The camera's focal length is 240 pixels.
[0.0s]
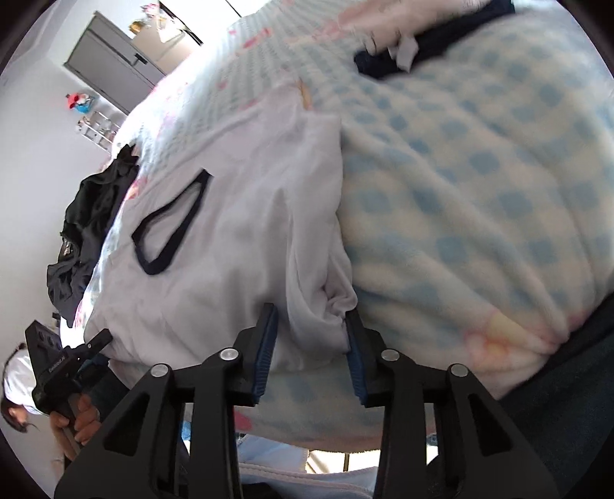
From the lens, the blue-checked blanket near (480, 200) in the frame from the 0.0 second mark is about 9.7 cm away.
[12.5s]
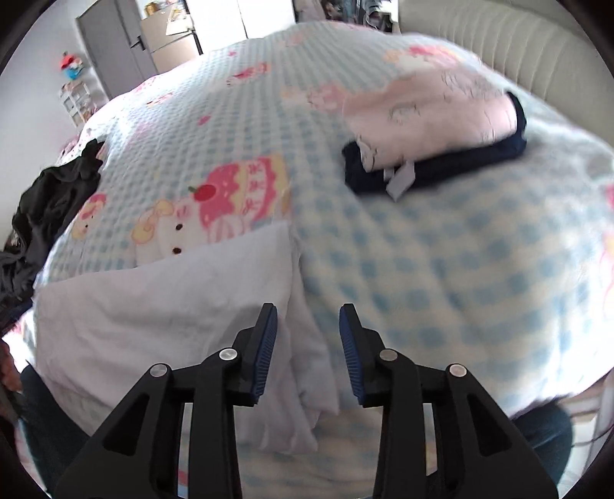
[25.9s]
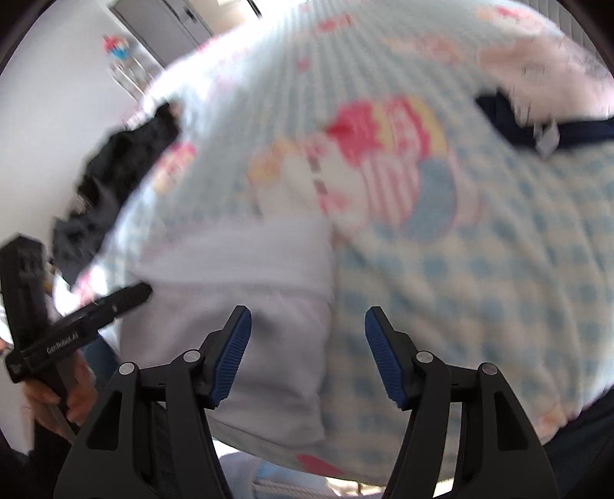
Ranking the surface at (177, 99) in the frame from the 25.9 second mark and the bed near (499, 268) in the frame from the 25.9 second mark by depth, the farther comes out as the surface at (177, 99) in the frame from the 25.9 second mark.
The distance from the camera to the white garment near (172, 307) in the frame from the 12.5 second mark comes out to 16.2 cm.
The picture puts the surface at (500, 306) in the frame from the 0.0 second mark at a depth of 8.3 cm.
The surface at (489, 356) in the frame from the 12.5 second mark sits 11.6 cm from the camera.
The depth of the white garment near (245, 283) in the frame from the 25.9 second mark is 15.4 cm.
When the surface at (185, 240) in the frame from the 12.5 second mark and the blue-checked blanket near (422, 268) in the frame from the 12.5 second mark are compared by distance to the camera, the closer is the blue-checked blanket near (422, 268) in the frame from the 12.5 second mark.
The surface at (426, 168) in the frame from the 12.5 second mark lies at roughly 19.3 cm from the camera.
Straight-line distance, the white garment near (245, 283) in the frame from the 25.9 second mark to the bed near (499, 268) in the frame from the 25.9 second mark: 16.9 cm.
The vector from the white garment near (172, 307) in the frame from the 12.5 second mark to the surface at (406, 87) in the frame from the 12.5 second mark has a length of 32.8 cm.
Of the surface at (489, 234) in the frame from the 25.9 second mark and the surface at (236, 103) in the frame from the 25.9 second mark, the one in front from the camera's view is the surface at (489, 234) in the frame from the 25.9 second mark.
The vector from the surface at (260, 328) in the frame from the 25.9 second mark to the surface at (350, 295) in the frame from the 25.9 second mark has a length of 6.2 cm.
